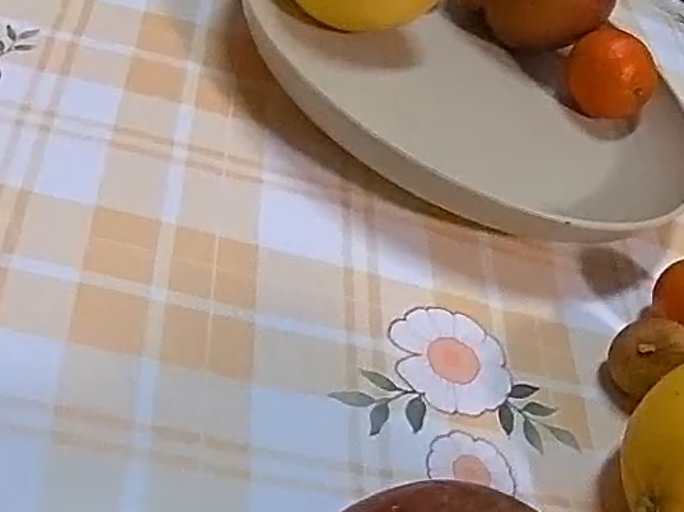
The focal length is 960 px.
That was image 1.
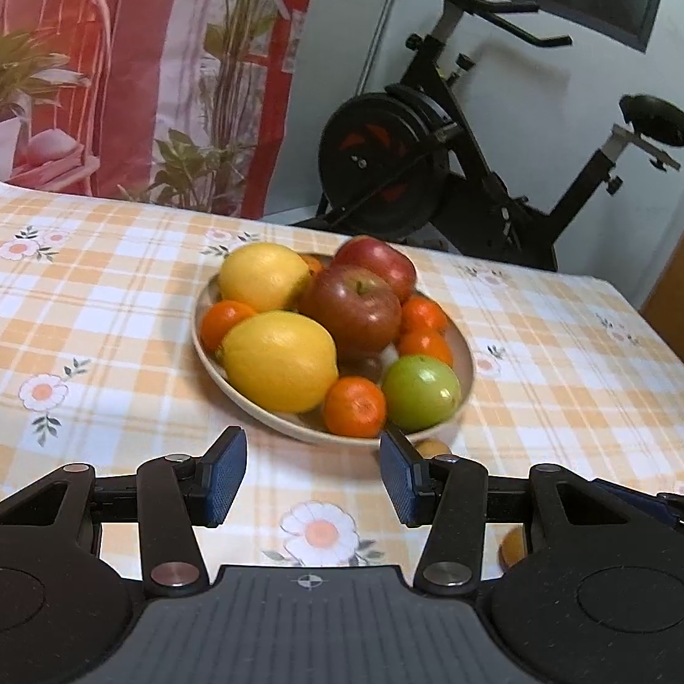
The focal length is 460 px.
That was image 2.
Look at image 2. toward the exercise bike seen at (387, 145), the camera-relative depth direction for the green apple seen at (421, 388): farther
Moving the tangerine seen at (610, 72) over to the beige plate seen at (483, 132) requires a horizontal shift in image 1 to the left.
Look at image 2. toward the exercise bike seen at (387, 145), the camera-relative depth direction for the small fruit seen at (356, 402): farther
